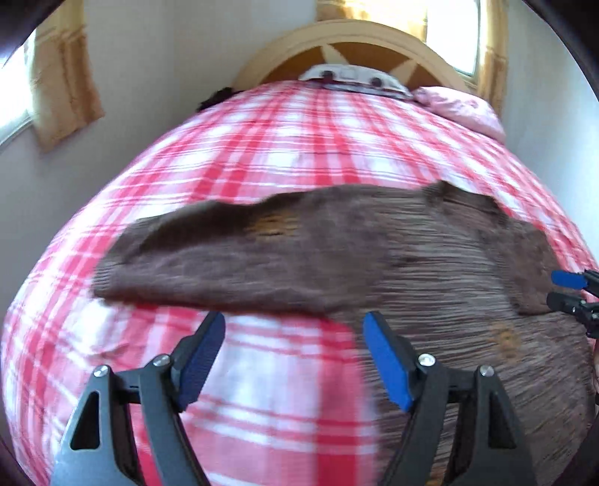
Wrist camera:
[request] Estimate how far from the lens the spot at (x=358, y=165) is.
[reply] approximately 33.8cm
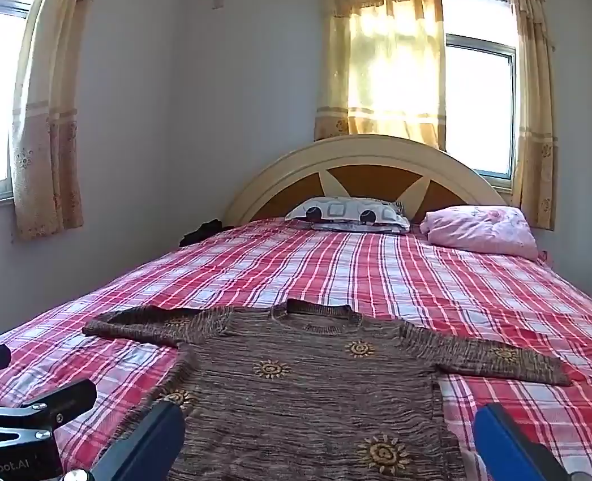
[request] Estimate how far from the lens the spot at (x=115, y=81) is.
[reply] approximately 175.8cm
